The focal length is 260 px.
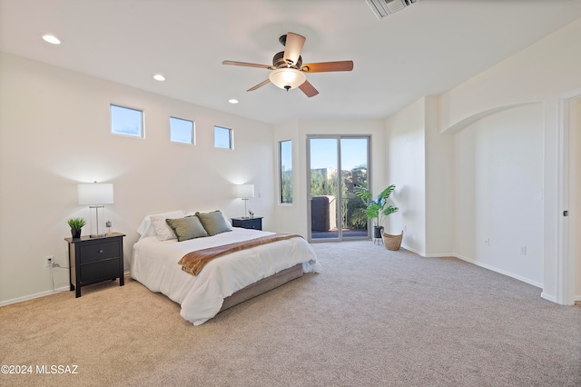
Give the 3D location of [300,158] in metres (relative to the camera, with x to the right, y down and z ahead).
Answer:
(0.22, -0.82, 6.13)

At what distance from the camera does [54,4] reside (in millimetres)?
2221

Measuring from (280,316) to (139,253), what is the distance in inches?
88.2

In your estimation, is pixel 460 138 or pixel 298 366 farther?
pixel 460 138

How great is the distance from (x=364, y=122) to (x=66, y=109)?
5463 mm

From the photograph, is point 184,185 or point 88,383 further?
point 184,185

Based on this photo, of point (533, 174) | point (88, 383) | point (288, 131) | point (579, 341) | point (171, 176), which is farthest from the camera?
point (288, 131)

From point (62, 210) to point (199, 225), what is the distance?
1.70 metres

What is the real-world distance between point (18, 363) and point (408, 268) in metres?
4.44

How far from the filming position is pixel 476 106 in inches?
150

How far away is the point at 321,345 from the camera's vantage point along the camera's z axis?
2146 millimetres

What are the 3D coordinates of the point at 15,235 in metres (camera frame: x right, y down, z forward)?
(-3.20, 0.49, 3.05)

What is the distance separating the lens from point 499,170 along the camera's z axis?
383 centimetres

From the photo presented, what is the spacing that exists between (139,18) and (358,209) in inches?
210

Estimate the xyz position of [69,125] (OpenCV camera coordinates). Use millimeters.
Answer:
(-2910, -890, 3453)

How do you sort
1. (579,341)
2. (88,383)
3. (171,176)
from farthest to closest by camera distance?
(171,176), (579,341), (88,383)

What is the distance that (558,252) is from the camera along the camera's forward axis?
2816mm

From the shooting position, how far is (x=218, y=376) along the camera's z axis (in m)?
1.81

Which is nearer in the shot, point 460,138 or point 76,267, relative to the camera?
point 76,267

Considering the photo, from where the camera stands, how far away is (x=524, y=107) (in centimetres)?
345

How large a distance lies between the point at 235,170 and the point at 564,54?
199 inches

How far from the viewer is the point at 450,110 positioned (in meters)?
4.34

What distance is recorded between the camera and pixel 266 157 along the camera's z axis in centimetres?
635
